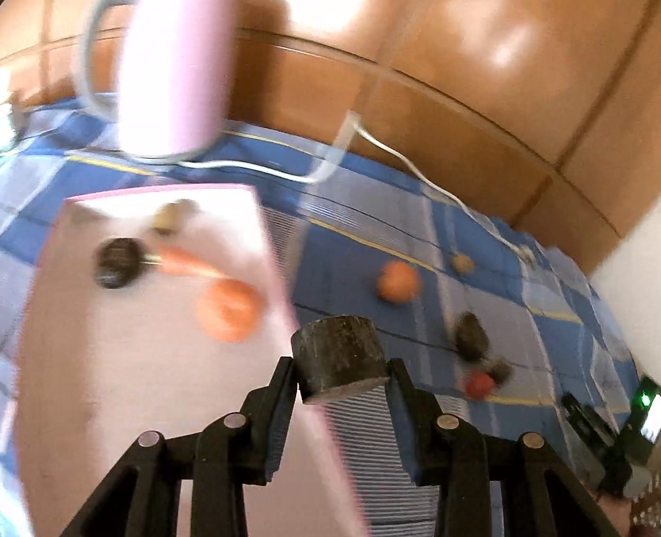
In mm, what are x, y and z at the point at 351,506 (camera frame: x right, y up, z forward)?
(10, -122, 114)

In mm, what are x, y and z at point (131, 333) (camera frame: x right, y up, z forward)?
(-137, -42, 164)

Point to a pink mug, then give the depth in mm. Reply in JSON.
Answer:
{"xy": [175, 66], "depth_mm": 220}

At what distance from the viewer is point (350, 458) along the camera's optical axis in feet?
0.529

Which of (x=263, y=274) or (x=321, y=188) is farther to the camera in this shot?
(x=321, y=188)

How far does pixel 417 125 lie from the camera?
1.423 ft

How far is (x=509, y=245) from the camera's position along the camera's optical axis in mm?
446

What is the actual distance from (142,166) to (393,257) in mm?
314

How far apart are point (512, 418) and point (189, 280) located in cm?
32.4

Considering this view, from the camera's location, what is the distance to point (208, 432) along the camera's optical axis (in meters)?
0.066

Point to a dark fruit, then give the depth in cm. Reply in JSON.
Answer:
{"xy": [116, 262], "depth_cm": 17.1}

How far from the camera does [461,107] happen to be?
15.71 inches

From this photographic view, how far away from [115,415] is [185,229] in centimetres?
16.8

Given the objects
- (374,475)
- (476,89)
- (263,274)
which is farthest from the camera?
(476,89)

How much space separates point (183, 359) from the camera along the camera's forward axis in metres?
0.167

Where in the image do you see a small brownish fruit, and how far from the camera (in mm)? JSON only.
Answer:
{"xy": [169, 217], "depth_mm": 222}

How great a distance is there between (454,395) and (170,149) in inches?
15.47

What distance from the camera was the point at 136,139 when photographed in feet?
0.858

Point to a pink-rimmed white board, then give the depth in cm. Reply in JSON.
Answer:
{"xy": [118, 384], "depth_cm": 13.9}

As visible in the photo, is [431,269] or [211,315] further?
[431,269]

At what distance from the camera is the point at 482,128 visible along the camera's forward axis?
41.6 centimetres

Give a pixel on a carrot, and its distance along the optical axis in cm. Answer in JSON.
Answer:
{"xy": [184, 261], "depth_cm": 20.2}
